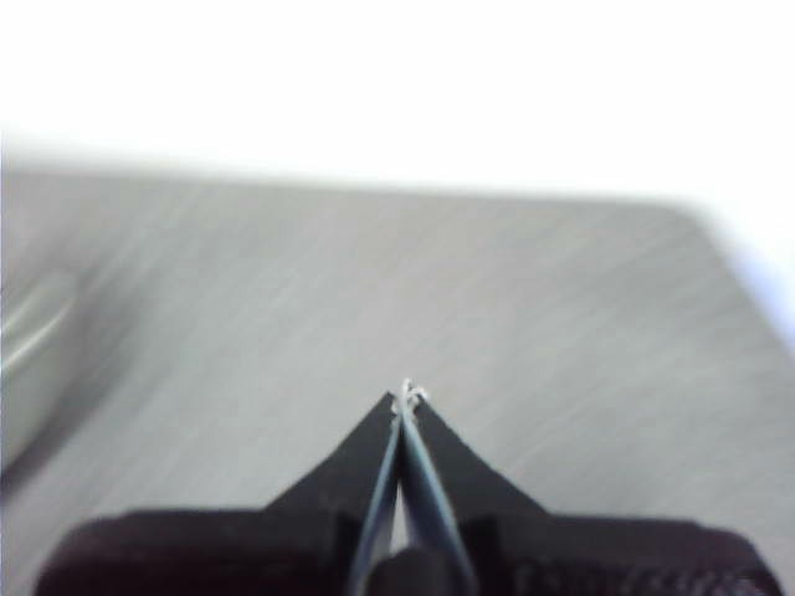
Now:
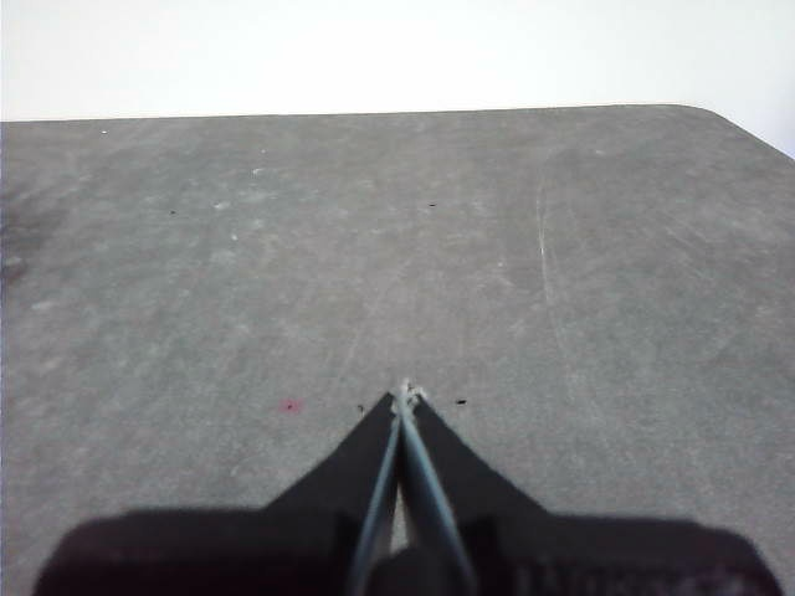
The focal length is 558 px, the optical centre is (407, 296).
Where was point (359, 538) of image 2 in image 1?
on the gripper
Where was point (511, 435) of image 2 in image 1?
hidden
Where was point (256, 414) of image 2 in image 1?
hidden
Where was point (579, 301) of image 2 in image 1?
[568, 445]
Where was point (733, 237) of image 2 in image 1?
[701, 386]
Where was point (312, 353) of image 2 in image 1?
hidden
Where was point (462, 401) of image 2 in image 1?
hidden
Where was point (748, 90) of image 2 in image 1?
[752, 198]
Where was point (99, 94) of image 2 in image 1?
[170, 142]
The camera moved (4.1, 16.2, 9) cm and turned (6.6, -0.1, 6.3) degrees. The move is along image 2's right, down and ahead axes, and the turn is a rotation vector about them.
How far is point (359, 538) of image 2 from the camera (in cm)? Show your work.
In image 1: it moves with the camera, so can't triangulate
Depth: about 7.3 cm
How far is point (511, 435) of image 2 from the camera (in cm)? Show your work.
In image 1: hidden, so can't triangulate
Depth: about 27.7 cm
